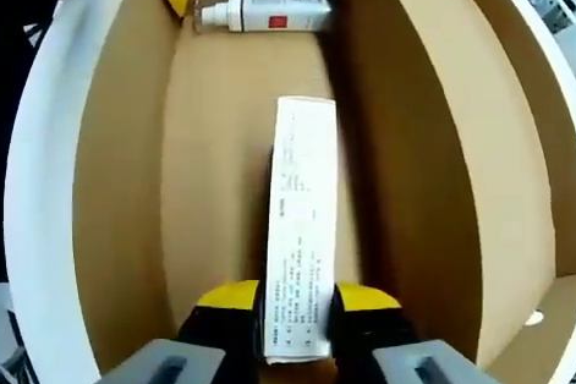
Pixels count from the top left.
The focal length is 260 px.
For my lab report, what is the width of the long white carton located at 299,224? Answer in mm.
28 millimetres
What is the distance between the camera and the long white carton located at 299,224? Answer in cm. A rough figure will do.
11 centimetres
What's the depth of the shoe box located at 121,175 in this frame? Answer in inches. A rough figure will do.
5 inches
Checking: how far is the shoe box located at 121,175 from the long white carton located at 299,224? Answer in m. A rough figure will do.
0.09 metres
